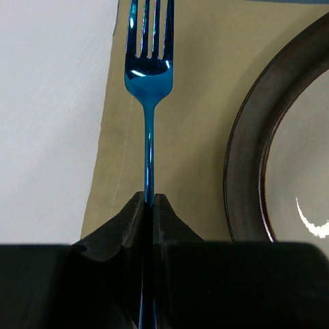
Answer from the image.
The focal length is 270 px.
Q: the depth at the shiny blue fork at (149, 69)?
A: Around 12.6 cm
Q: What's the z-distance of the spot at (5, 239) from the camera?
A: Around 25.3 cm
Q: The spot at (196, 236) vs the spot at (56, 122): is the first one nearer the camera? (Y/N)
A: Y
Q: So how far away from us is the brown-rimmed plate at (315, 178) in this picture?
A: Around 17.1 cm
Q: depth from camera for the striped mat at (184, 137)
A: Around 19.9 cm
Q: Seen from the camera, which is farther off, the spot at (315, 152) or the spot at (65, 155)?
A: The spot at (65, 155)
